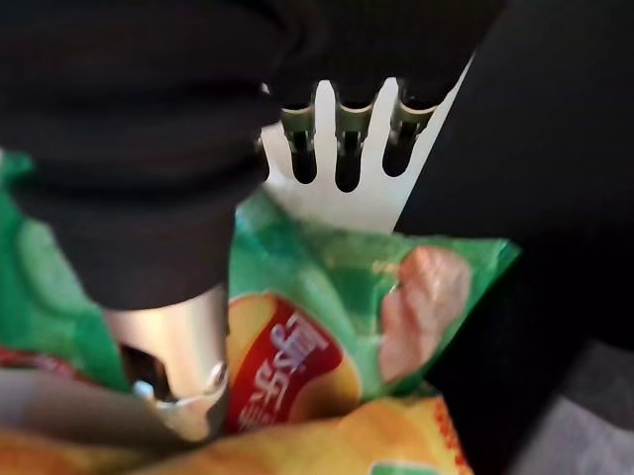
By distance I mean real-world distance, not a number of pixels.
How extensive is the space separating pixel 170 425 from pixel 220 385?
20mm

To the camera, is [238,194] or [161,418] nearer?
[238,194]

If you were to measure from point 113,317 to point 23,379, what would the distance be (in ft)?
0.391

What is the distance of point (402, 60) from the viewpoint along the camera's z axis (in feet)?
0.223

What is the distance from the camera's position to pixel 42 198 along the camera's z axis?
5.3 cm

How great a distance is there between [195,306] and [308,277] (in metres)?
0.079

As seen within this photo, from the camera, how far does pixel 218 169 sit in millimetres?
58

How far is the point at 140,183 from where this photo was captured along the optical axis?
2.07 inches

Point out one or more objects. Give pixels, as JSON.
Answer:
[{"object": "green bag", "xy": [337, 287]}]

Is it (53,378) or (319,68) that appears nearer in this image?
(319,68)

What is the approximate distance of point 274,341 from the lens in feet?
0.467

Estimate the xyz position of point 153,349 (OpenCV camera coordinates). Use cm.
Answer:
(-3.7, 2.4, 7.8)

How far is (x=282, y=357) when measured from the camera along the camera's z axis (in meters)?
0.140

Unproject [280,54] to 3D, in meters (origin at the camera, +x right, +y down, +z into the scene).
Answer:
(-0.004, -0.034, 0.053)

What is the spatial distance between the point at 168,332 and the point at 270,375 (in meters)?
0.073

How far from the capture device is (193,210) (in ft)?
0.193

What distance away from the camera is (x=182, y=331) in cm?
7.8
